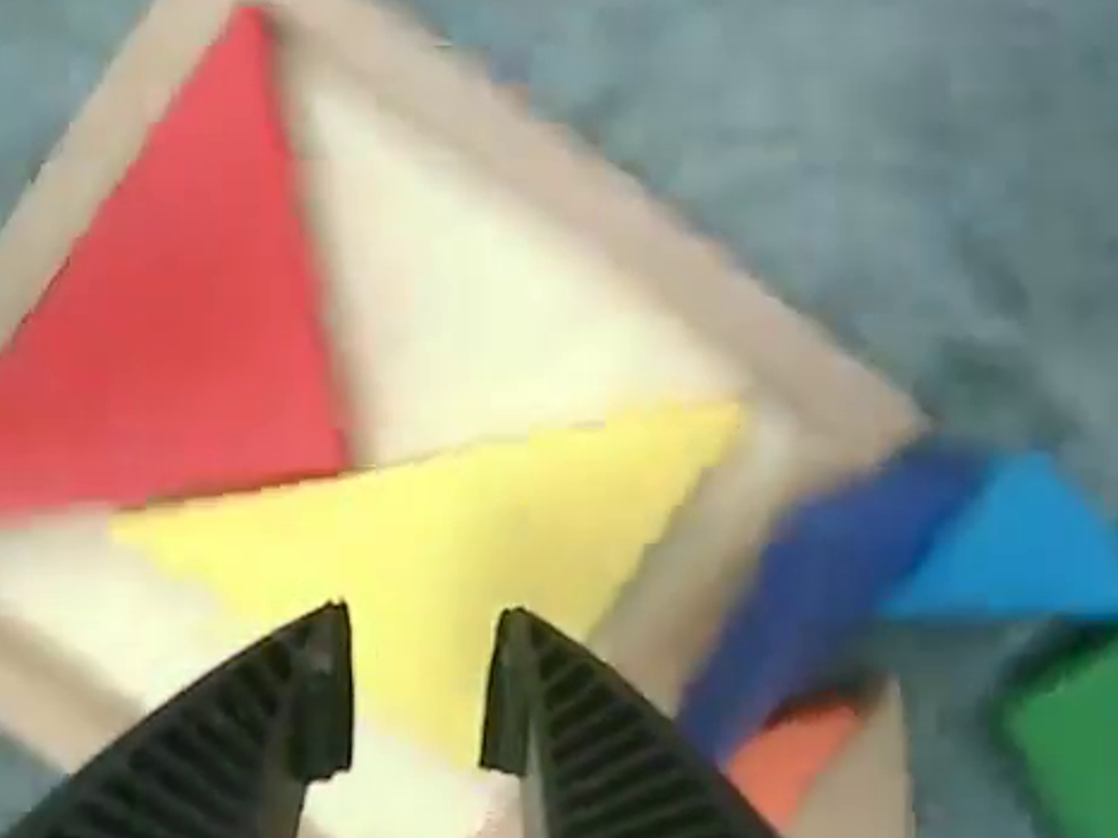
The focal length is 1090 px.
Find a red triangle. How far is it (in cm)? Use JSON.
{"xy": [163, 350], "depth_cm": 16.1}
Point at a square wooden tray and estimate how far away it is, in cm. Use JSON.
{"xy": [10, 250], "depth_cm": 16.0}
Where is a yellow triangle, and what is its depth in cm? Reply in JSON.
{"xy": [439, 542], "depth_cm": 16.7}
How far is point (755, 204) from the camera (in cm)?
16.6
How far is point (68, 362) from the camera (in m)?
0.162
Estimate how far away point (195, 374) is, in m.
0.161
